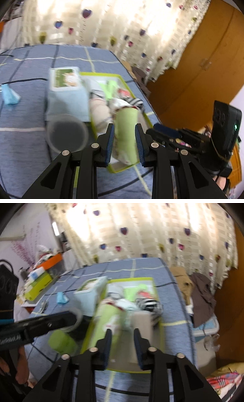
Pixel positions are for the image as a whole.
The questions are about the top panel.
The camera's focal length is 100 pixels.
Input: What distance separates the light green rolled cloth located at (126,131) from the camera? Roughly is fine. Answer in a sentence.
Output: The light green rolled cloth located at (126,131) sits about 19cm away.
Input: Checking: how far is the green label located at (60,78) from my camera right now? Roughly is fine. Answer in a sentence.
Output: I'd say 18cm.
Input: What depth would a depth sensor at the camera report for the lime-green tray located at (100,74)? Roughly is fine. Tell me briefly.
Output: 32cm, roughly.
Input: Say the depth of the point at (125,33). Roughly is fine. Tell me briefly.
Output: 56cm.
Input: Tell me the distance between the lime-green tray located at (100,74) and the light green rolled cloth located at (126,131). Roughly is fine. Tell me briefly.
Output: Looks like 22cm.
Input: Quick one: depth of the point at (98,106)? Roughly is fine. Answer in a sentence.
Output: Its depth is about 21cm.
